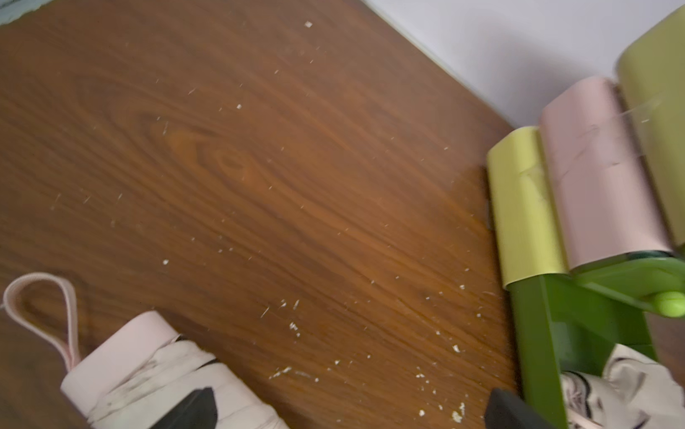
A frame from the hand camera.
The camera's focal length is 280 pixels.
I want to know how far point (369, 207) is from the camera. Its depth is about 299 millimetres.
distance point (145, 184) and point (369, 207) About 197 millimetres, straight-line.
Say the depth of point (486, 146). Around 453 millimetres.
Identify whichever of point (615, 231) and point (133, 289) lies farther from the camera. The farther one is point (615, 231).
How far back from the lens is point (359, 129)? Roughly 341 millimetres from the viewpoint.
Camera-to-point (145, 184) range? Somewhere near 216 millimetres.
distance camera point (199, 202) The depth is 226 millimetres.
